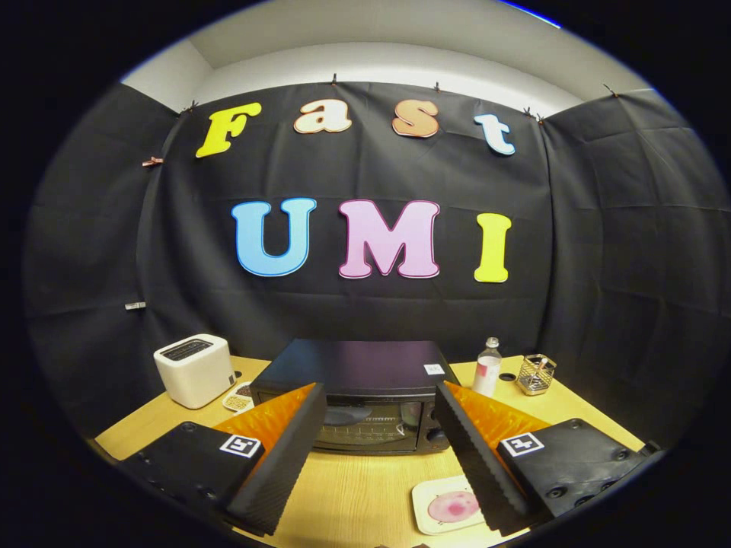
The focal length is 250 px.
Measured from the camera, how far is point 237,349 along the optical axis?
32.19 inches

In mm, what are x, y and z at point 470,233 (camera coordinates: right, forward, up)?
(392, 874, 180)

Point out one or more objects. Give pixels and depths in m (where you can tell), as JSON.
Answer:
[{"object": "pale wooden table", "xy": [352, 495]}, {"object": "toaster oven", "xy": [358, 396], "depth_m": 0.309}, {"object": "bottle", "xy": [489, 367], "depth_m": 0.508}, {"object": "white toaster", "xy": [193, 371], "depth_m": 0.428}, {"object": "wire basket", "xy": [536, 375]}, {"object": "small pale plate", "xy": [423, 506]}]

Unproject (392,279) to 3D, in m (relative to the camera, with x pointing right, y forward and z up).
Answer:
(0.093, 0.859, -0.022)

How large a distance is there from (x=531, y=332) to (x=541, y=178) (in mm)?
847

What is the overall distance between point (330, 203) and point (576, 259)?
1.069 metres

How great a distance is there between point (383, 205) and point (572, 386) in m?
1.226

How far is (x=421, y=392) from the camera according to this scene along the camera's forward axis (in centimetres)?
31.3

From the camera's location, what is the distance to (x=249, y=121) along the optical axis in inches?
31.33

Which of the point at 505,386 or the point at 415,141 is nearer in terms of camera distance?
the point at 505,386

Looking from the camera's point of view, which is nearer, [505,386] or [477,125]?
[505,386]

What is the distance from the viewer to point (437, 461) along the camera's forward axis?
313 mm

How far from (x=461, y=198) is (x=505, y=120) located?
65.8cm

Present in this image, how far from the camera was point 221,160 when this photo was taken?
0.798 meters

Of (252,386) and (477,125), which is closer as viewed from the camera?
(252,386)

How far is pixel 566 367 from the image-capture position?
2.547 feet

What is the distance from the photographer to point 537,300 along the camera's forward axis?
91.1 cm

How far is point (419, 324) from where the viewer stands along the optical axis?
34.30 inches
